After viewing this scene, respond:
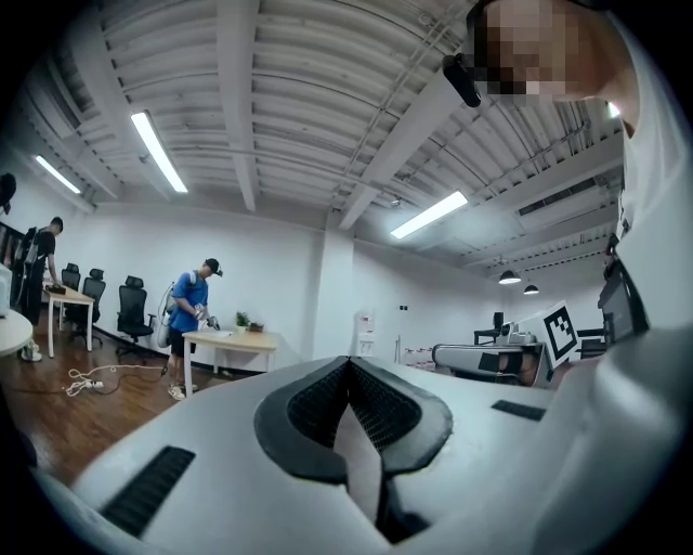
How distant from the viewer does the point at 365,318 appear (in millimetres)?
2725

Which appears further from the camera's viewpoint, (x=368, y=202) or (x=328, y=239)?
(x=328, y=239)

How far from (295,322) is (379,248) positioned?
2.154 meters

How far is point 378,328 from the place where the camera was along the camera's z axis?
299.7 centimetres

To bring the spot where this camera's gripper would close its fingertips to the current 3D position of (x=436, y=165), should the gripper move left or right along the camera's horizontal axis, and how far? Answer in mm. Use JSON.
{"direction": "right", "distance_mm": 1115}

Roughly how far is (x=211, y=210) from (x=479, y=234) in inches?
209.89

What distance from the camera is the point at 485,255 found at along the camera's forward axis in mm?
3515

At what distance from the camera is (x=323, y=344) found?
2.391 meters

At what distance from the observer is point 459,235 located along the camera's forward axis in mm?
3231

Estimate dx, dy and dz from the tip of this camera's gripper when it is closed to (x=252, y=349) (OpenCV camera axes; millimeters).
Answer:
(-962, 682, 1313)

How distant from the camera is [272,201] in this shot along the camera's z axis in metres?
2.610

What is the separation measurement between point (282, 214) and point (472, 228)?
12.337 feet

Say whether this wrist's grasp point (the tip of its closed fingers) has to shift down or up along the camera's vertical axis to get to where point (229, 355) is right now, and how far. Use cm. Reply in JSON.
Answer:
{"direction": "down", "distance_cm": 115.8}

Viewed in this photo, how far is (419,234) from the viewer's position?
3524 mm

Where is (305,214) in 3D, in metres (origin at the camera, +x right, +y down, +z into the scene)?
(-0.767, -1.143, 2.819)

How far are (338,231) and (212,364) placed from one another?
3040mm

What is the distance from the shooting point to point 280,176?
2105 millimetres

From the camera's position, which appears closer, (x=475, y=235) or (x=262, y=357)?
(x=262, y=357)

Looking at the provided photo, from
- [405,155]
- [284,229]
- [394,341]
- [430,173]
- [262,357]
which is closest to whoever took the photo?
[405,155]

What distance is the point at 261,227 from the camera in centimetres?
255.7

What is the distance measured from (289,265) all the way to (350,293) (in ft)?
3.687

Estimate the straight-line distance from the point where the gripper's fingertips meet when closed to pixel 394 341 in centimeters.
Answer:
334.4

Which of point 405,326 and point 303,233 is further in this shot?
point 405,326

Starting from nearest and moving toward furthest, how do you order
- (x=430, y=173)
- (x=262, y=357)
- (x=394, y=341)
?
(x=430, y=173) < (x=262, y=357) < (x=394, y=341)

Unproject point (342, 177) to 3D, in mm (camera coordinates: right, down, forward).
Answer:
(-56, -1076, 1602)

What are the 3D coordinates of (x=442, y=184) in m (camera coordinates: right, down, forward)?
(1.353, -1.317, 1.965)

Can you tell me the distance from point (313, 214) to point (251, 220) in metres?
1.107
